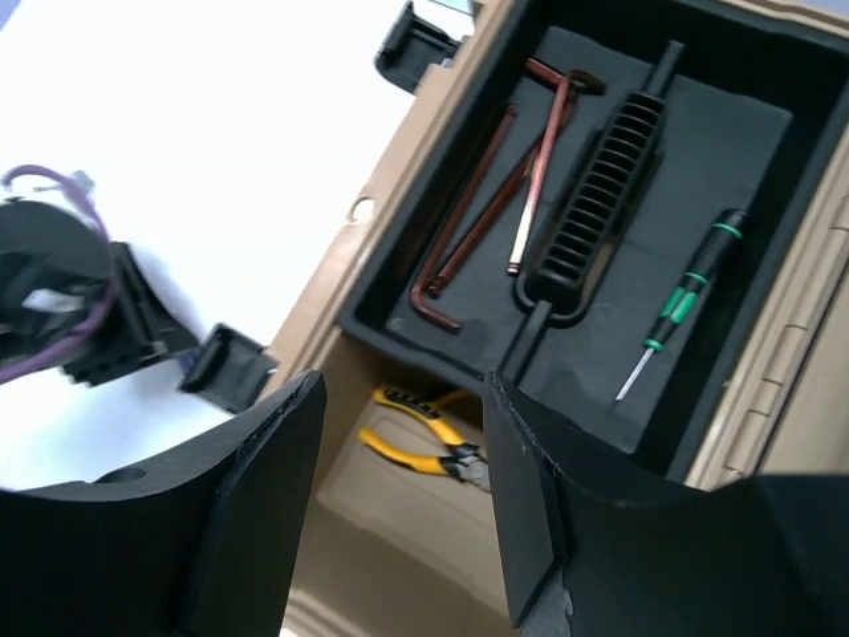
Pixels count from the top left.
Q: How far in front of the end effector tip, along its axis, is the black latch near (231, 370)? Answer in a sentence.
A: In the pointing direction, the distance still to close between the jaws and the black latch near (231, 370) is 11.0 cm.
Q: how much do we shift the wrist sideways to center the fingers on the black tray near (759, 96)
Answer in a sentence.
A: The left-right offset of the black tray with respect to the end effector is 22.3 cm to the right.
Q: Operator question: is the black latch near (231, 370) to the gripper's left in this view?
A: Yes
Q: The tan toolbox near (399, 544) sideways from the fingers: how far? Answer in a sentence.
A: To line the gripper up with the tan toolbox, it needs to move 1.5 cm to the left.
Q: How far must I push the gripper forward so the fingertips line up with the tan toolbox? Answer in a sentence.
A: Projected onto the approach axis, the distance from the fingertips to the tan toolbox comes to 4.9 cm.
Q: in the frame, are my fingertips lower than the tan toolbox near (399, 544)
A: No.
